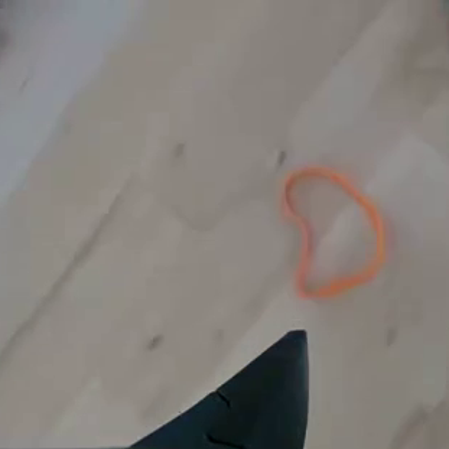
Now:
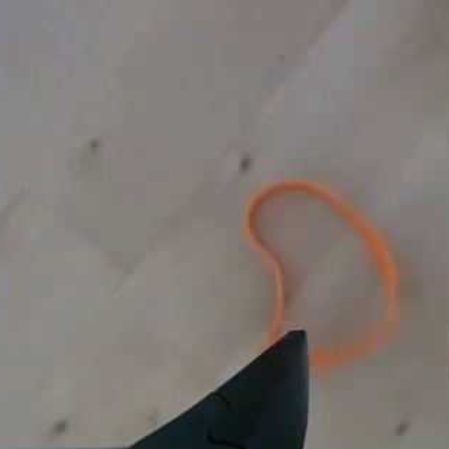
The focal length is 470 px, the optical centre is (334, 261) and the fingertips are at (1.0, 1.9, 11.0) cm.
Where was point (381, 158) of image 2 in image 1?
[374, 151]
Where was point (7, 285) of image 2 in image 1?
[119, 244]
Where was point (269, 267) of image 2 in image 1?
[298, 228]
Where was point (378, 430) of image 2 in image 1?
[374, 337]
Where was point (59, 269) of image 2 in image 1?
[155, 232]
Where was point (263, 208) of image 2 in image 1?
[294, 187]
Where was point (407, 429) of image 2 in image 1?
[395, 335]
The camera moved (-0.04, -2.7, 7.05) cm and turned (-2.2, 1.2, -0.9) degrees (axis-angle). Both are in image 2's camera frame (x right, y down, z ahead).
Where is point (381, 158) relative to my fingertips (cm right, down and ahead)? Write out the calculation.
In image 1: (374, 151)
Lens distortion: small
Without the rotation = (374, 151) rotated by (2.2, -1.2, 0.9) degrees = (366, 133)
Disparity in y = 133 - 158 = -25 px
Pixels from centre = 133 - 261 = -128 px
Depth = (focal length · move down - pixels from centre · move ahead) / disparity = (470 · (-2.7) - (-128) · 7.05) / (-25) = (-1269 - (-902.4)) / (-25) = -366.6 / (-25) = 14.7 cm
Right of the camera = (x - centre x) · depth / focal length = (381 - 334) · 14.7 / 470 = 1.5 cm
Down from the camera = (y - centre y) · depth / focal length = (158 - 261) · 14.7 / 470 = -3.2 cm
From the fingertips = (right, down, depth) - fingertips = (1.5, -3.2, 14.7) - (1.0, 1.9, 11.0) = (0.5, -5.1, 3.7) cm
If I closed now, would that point be between the fingertips? no
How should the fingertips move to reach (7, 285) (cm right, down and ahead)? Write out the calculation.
In image 1: (119, 244)
Lens distortion: small
Without the rotation = (119, 244) rotated by (2.2, -1.2, 0.9) degrees = (107, 222)
Disparity in x = 107 - 7 = 100 px
Pixels from centre = 107 - 334 = -227 px
Depth = (focal length · move right - pixels from centre · move ahead) / disparity = (470 · (-0.04) - (-227) · 7.05) / 100 = (-18.8 - (-1600.35)) / 100 = 1581.55 / 100 = 15.8 cm
Right of the camera = (x - centre x) · depth / focal length = (7 - 334) · 15.8 / 470 = -11.0 cm
Down from the camera = (y - centre y) · depth / focal length = (285 - 261) · 15.8 / 470 = 0.8 cm
From the fingertips = (right, down, depth) - fingertips = (-11.0, 0.8, 15.8) - (1.0, 1.9, 11.0) = (-12.0, -1.1, 4.8) cm
If I closed now, would that point be between the fingertips? no
